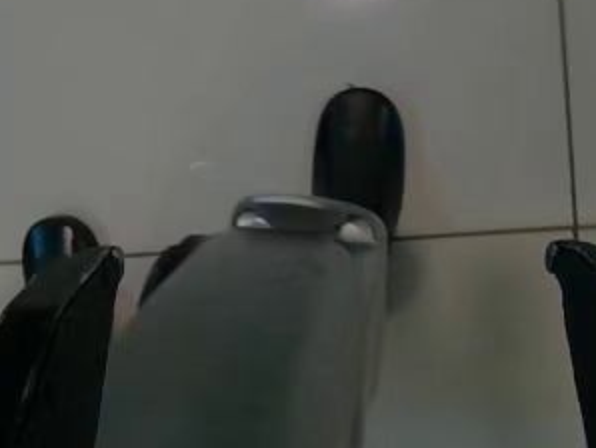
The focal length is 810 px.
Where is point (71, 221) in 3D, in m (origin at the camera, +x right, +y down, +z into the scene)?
(-0.189, -0.003, 0.670)

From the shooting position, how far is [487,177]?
0.61m

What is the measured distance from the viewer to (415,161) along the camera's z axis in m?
0.62

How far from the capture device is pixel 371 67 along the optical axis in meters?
0.62

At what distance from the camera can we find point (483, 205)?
24.24 inches

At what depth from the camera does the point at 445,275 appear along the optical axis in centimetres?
62.6

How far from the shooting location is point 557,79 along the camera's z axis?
23.69 inches

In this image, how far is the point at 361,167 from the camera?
591 mm

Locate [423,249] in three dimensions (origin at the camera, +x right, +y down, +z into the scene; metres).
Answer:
(0.095, 0.018, 0.627)

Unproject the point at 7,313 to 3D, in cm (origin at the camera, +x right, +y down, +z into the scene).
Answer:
(-3.2, 1.0, 8.9)

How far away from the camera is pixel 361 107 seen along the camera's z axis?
59.7 cm

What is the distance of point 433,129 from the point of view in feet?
2.03
